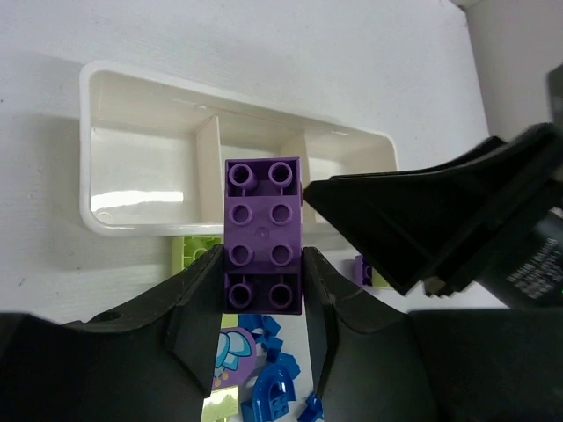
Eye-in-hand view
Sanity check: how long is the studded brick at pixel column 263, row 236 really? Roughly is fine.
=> roughly 6 cm
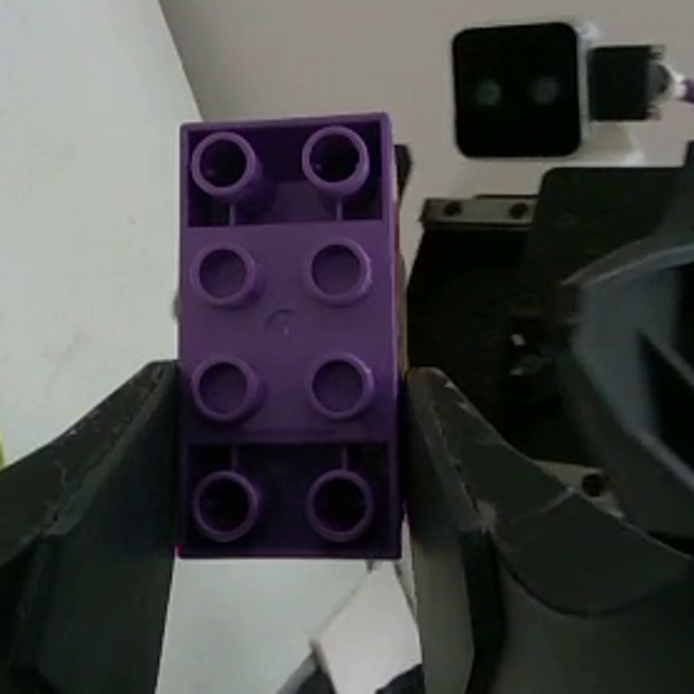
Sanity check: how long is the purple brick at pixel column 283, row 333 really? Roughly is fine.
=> roughly 6 cm
